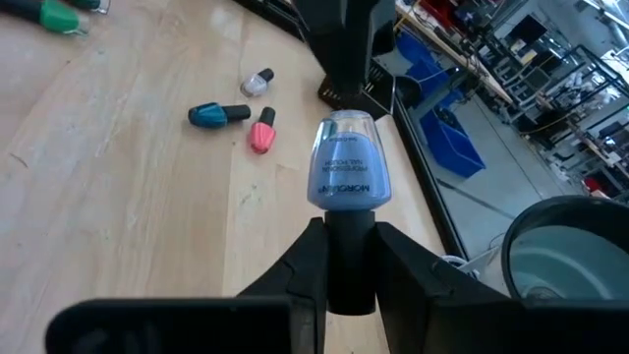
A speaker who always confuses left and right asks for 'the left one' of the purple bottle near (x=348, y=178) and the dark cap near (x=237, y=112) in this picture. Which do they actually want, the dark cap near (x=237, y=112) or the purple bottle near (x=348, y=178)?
the purple bottle
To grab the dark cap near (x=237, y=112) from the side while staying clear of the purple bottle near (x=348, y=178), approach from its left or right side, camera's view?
left
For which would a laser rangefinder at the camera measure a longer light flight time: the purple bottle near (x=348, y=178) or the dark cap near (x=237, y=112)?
the dark cap
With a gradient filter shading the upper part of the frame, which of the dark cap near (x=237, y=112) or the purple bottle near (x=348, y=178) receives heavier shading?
the dark cap
